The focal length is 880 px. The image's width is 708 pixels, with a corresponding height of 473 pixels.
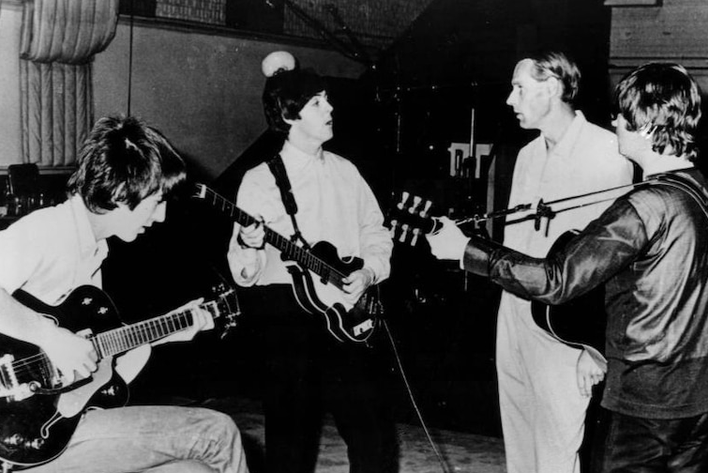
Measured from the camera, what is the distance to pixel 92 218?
2.90 meters

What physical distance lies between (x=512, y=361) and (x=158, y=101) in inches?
225

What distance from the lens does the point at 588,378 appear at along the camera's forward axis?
3168 mm

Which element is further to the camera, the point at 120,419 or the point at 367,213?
the point at 367,213

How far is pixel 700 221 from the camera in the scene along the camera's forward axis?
2.51 meters

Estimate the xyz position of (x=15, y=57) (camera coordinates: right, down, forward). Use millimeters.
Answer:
(-2673, -1411, 7057)

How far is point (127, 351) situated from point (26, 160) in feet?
15.5

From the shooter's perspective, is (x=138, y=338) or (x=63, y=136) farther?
(x=63, y=136)

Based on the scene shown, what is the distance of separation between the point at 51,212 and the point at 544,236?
176 cm

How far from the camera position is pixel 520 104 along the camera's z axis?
3.37 metres

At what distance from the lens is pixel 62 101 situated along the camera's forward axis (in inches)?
290

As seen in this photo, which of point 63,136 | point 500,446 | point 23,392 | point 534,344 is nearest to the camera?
point 23,392

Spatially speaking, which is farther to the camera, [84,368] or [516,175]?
[516,175]

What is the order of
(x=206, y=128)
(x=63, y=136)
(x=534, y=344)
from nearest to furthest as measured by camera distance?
(x=534, y=344), (x=63, y=136), (x=206, y=128)

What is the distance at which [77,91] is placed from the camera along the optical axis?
7.49 m

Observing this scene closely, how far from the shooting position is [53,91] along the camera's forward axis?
23.9 feet

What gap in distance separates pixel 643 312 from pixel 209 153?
683 cm

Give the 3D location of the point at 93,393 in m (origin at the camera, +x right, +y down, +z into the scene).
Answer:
(-0.81, 0.49, 2.77)

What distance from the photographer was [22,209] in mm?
6323

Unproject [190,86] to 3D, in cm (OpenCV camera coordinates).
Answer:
(-157, -144, 857)

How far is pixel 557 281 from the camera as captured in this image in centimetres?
255

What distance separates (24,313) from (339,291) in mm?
1441

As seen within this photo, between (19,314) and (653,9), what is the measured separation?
8.59 meters
